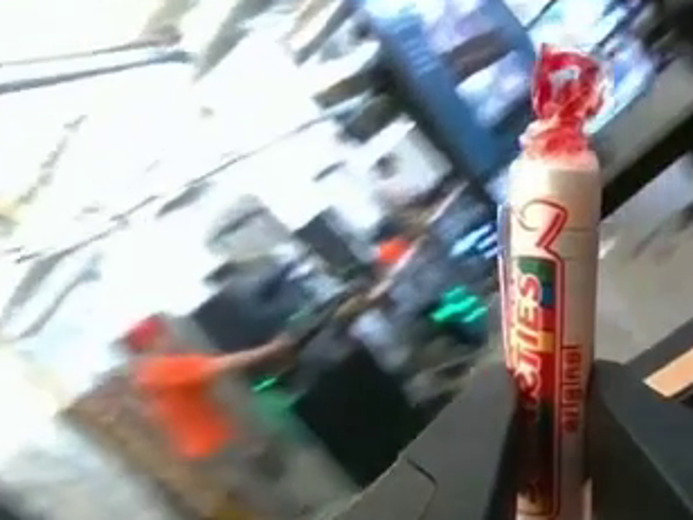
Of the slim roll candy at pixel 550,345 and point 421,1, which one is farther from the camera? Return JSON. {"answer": "point 421,1"}
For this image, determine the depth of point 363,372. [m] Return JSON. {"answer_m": 4.339}
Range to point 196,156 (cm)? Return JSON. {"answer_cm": 503.8}
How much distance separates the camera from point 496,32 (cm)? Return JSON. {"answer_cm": 144.7}
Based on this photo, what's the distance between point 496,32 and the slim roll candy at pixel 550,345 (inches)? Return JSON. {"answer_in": 57.4}
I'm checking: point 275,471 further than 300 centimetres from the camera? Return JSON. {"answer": true}
